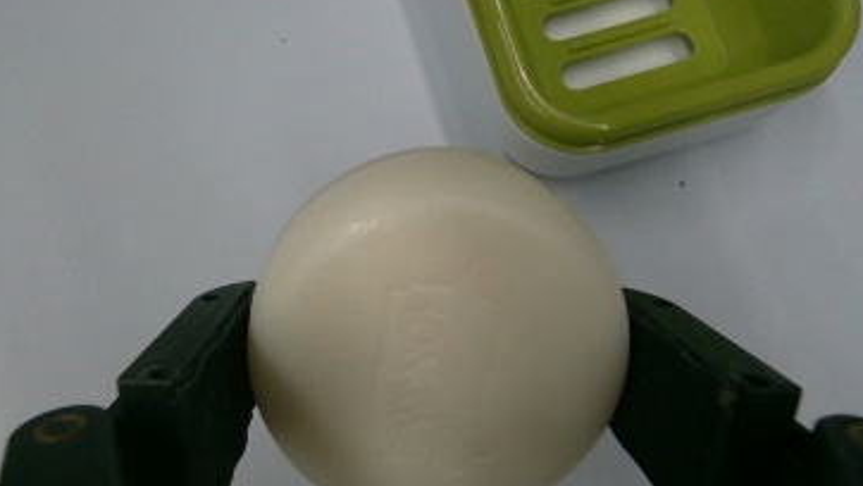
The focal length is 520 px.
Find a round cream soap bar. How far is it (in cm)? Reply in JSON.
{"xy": [437, 346], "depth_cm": 7.5}
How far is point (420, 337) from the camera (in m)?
0.075
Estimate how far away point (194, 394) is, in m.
0.068
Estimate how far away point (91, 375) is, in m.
0.163
